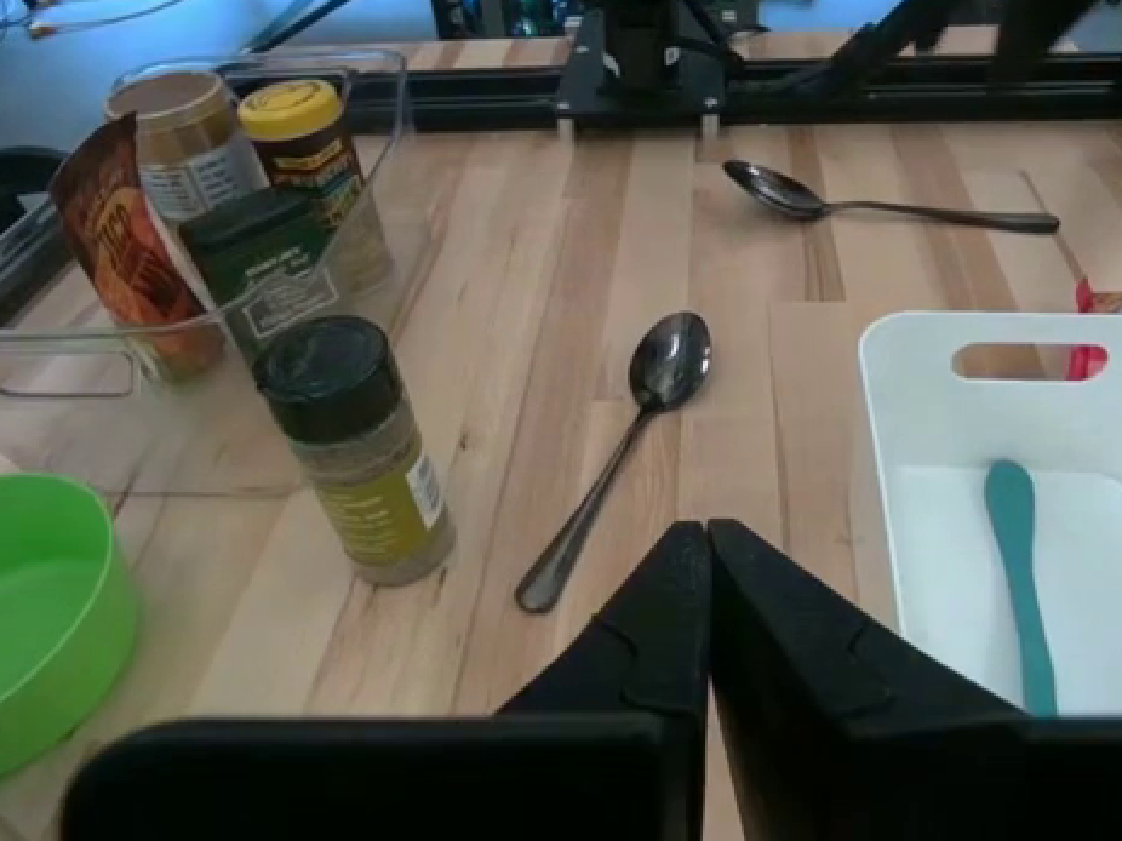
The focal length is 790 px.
- If someone looks at this photo as it is, which side, left or right, should they search for the dark-lidded spice jar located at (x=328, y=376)?
- Left.
- If the dark-lidded spice jar must end up exactly halfway across the photo, which way does it travel, left or right?
- Right.
